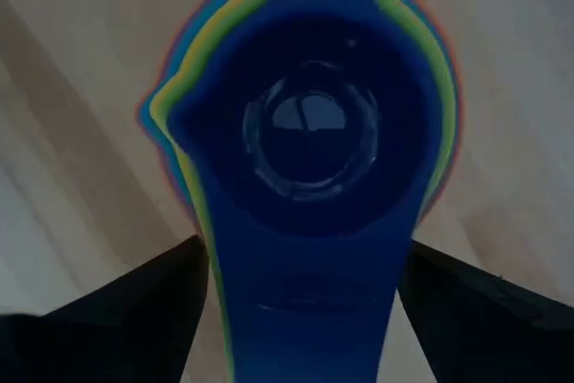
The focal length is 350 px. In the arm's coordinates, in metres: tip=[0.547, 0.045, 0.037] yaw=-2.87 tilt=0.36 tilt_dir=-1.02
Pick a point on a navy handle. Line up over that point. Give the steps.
Navy handle: pixel (302, 310)
Spot straight below the gripper: (309, 254)
Error right in the image ≈ -0.002 m
Error up in the image ≈ -0.013 m
Image right, in the arm's axes = (cos(yaw), sin(yaw)) = (cos(-2.87), sin(-2.87)) = (-0.963, -0.268)
Image up, in the arm's axes = (-sin(yaw), cos(yaw)) = (0.268, -0.963)
Move = error right × image right + error up × image up = -0.002 × (-0.963, -0.268) + (-0.013) × (0.268, -0.963) = (-0.002, 0.013) m
Target = tip + move = (0.547, 0.045) + (-0.002, 0.013) = (0.545, 0.058) m
Distance to move = √((-0.002)² + 0.013²) = 0.013 m
Lined up before the move (within 0.02 m)? 0.013 < 0.02, so yes
